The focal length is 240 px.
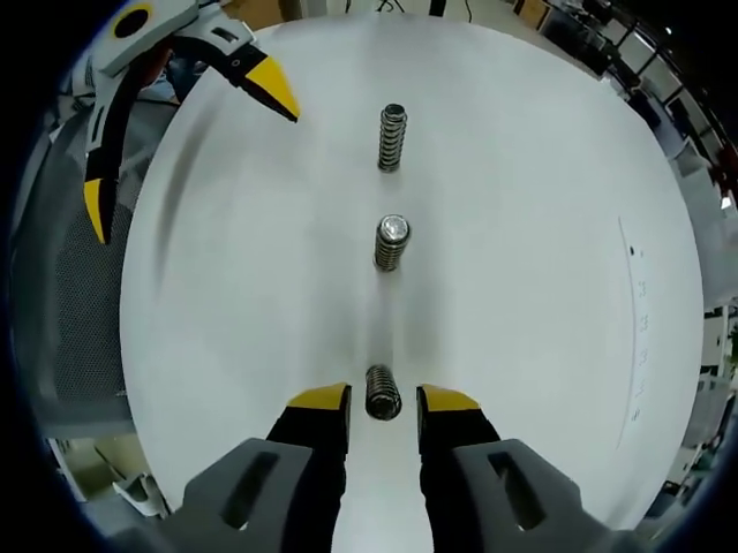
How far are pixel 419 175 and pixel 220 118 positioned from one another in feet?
0.744

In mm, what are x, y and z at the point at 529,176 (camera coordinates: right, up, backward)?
(139, 96, -178)

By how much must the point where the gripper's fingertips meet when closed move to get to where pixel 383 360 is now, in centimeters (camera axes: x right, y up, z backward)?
(-0.1, 1.1, -2.5)

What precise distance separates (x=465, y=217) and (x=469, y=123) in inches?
4.16

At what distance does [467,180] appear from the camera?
173 mm

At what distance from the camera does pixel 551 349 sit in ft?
0.507

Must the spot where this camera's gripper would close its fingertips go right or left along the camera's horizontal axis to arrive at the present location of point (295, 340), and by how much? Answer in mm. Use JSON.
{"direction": "left", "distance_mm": 58}

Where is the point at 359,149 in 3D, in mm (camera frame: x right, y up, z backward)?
(-15, 105, -174)

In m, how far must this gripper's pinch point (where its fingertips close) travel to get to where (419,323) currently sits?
0.051

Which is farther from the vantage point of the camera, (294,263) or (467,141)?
(467,141)

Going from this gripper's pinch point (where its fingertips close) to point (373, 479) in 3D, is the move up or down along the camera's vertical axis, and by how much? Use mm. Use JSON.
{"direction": "down", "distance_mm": 84}

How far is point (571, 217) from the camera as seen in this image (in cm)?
17.4

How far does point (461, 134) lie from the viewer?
18.2 centimetres

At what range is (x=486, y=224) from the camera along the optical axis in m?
0.168

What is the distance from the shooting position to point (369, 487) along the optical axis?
0.439ft

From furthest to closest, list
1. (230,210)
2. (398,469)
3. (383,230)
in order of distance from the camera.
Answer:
(230,210), (398,469), (383,230)

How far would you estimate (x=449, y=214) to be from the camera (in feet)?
0.550

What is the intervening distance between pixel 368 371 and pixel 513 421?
0.122 metres

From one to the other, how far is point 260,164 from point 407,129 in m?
0.128

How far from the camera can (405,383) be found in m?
0.148

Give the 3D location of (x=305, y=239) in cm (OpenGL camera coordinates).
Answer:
(-5.1, 2.9, -16.1)

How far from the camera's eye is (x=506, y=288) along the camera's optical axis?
16.1 cm

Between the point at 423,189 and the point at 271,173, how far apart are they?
0.396 feet

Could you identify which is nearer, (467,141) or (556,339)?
(556,339)

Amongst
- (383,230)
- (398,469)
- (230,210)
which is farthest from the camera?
(230,210)

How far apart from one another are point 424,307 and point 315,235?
8.8 cm

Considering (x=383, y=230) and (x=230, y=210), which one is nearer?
(x=383, y=230)
